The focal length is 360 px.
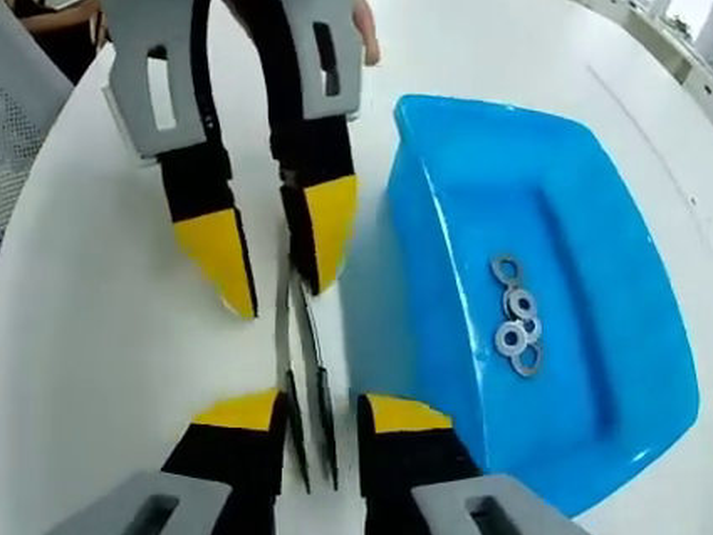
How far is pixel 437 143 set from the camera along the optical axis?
15.8 cm

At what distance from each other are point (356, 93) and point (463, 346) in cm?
9.0

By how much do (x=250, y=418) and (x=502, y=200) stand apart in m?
0.171

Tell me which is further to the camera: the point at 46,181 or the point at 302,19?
the point at 46,181

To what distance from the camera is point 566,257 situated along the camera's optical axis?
0.176 meters

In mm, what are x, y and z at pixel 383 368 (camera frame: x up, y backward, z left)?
(-41, -139, -11)

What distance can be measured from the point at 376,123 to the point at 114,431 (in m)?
0.214

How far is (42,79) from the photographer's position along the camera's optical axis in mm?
161

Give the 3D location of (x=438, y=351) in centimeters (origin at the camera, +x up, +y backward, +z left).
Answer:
(-3.0, -12.3, -3.0)

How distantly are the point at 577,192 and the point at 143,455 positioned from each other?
0.807 ft

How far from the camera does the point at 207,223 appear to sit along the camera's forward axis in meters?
0.104

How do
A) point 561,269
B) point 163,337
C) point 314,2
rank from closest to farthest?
point 314,2, point 163,337, point 561,269

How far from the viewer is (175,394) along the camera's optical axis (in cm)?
11.8

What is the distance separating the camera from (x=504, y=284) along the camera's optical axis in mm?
160

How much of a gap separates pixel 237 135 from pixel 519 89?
24.4cm

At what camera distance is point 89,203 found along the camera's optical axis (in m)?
0.146

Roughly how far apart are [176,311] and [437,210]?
0.360 ft

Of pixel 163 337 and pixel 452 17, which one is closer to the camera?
pixel 163 337

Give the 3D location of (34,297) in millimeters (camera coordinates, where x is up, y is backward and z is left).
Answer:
(-20, -118, 153)

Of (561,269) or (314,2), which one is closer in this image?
(314,2)

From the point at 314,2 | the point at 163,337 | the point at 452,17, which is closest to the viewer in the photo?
the point at 314,2

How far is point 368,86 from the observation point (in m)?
0.224

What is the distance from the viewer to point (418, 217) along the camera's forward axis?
0.445 feet
